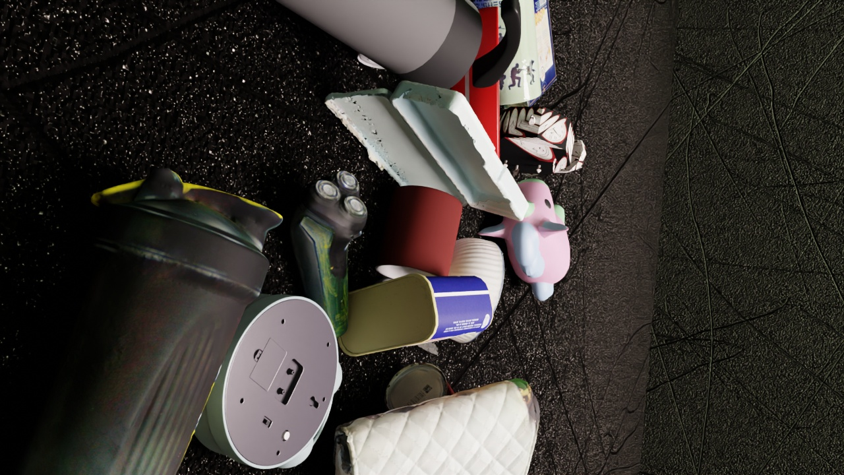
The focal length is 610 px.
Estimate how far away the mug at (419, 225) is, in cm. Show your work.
Endpoints: (411, 185), (391, 277)
True size: about 9.6 cm
Size in the image = sqrt((411 - 391)^2 + (277 - 185)^2) = 94 px
Depth = focal length * true size / size in the image = 610 * 9.6 / 94 = 62.3 cm
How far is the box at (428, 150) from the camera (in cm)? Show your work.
Endpoints: (327, 96), (527, 214)
True size: about 21.6 cm
Size in the image = sqrt((527 - 327)^2 + (214 - 96)^2) = 232 px
Depth = focal length * true size / size in the image = 610 * 21.6 / 232 = 56.8 cm
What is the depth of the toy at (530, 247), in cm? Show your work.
Endpoints: (486, 227), (549, 297)
True size: about 13.9 cm
Size in the image = sqrt((549 - 486)^2 + (297 - 227)^2) = 94 px
Depth = focal length * true size / size in the image = 610 * 13.9 / 94 = 90.2 cm
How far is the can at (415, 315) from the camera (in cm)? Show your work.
Endpoints: (338, 338), (492, 309)
True size: about 14.2 cm
Size in the image = sqrt((492 - 338)^2 + (338 - 309)^2) = 157 px
Depth = focal length * true size / size in the image = 610 * 14.2 / 157 = 55.2 cm
